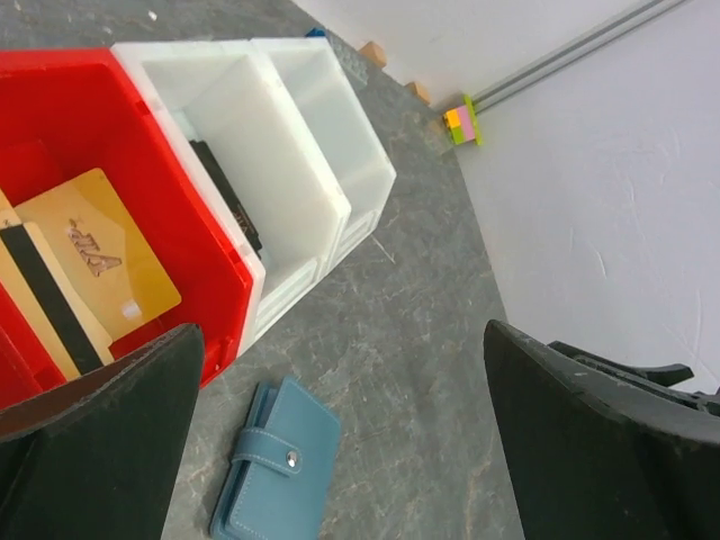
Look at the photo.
(1) What depth would a depth sensor at the camera report for the spot at (701, 143)? Roughly is fine.
Solution: 74 cm
(2) What is the Euclidean distance between the spot at (242, 185) and the spot at (174, 360)? Roughly is fine.
Solution: 28 cm
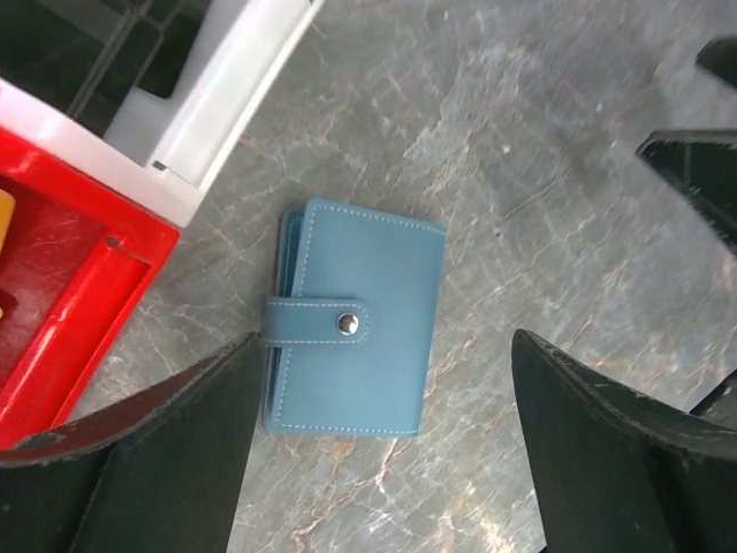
(3) What depth would a depth sensor at the camera report for the spot at (517, 391)? Roughly is fine.
Solution: 14 cm
(4) What is the Euclidean distance between the spot at (720, 150) and the spot at (468, 245)? Roughly is fine.
Solution: 12 cm
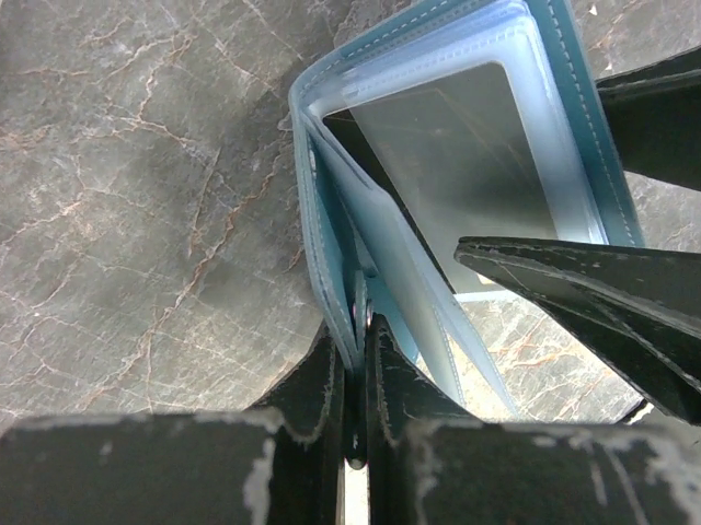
(5) What depth would a depth sensor at the camera report for the spot at (561, 339)? Roughly is fine.
Solution: 23 cm
(6) What is the Euclidean distance between the spot at (500, 263) and the spot at (256, 182)? Roughly is fine.
Solution: 8 cm
